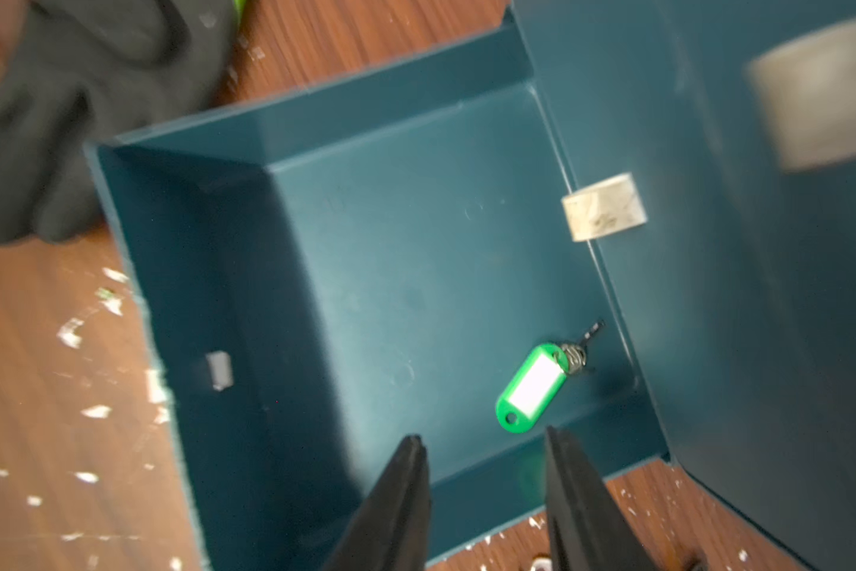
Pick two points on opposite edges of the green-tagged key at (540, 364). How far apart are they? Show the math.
True span ≈ 2.3 cm
Opposite edges: (529, 354), (562, 383)
Apparent span = √((562 - 529)² + (383 - 354)²) = 44 px
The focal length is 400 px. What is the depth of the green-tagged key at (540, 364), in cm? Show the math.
Depth = focal length · true span / apparent span = 400 · 2.3 / 44 = 20.9 cm
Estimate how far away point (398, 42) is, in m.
0.253
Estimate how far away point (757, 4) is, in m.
0.070
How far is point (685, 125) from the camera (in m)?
0.096
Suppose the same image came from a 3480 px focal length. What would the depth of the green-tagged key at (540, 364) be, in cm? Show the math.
Depth = focal length · true span / apparent span = 3480 · 2.3 / 44 = 181.9 cm
